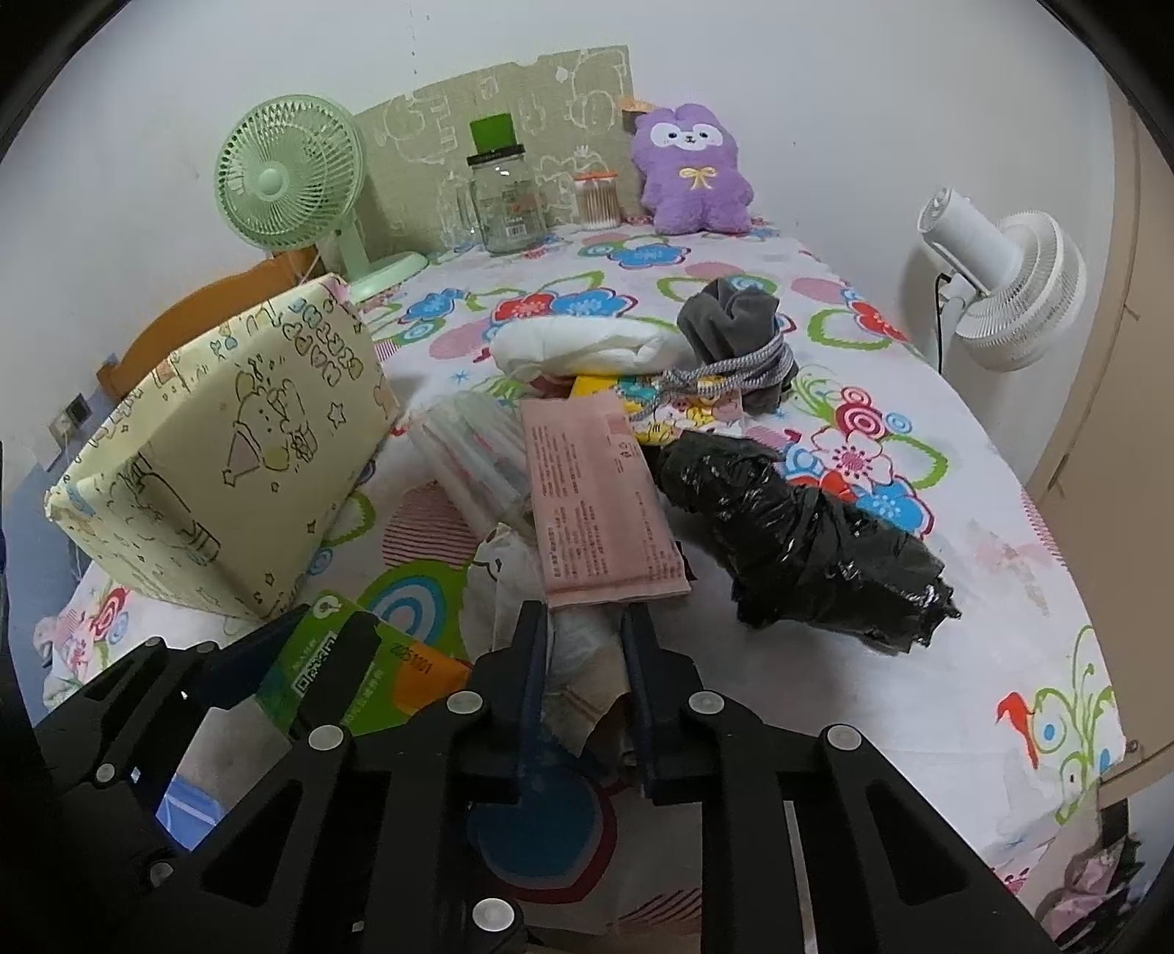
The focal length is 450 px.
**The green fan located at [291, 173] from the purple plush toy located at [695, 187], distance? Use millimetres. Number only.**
472

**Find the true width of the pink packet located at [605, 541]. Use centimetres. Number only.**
3.9

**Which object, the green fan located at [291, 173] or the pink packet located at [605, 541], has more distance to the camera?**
green fan

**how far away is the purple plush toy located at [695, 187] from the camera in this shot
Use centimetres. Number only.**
42.0

